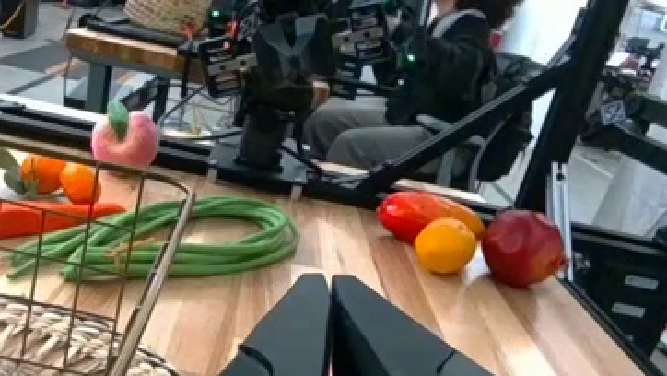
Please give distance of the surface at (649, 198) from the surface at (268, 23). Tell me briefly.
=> Around 2885 millimetres.
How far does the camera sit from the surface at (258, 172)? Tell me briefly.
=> 739 millimetres.
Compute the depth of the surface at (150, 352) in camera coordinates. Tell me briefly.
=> 384 millimetres from the camera.
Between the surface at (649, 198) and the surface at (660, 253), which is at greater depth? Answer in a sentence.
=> I'd go with the surface at (649, 198).
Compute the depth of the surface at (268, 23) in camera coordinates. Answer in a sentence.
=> I'd say 663 millimetres.
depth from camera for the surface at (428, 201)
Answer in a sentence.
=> That's 683 millimetres.
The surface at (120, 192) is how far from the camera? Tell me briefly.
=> Somewhere near 628 millimetres.
